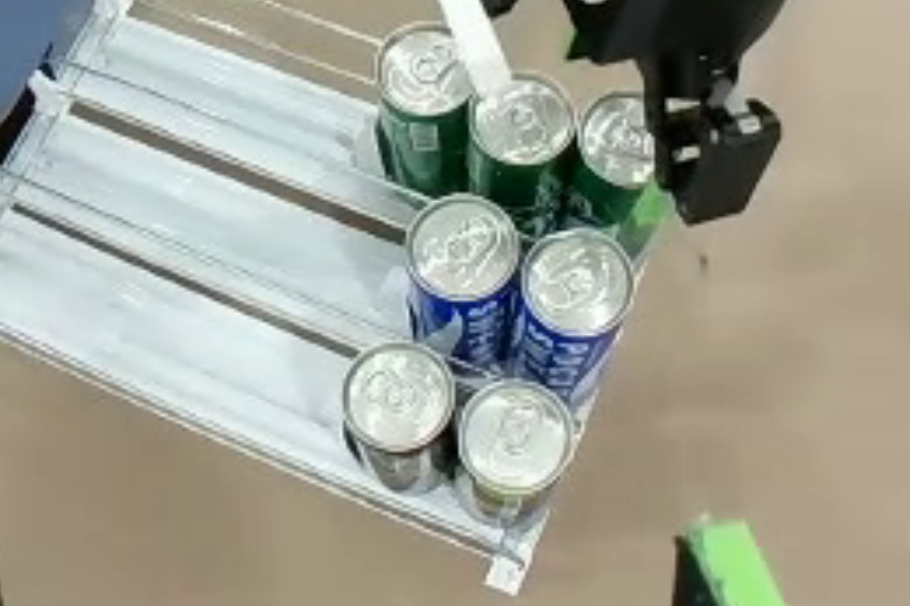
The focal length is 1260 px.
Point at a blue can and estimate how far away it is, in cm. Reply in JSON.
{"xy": [463, 250], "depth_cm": 56.8}
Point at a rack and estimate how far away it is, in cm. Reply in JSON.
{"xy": [183, 239], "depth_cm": 72.8}
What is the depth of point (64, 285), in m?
0.72
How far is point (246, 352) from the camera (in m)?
0.70
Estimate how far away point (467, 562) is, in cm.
64.5
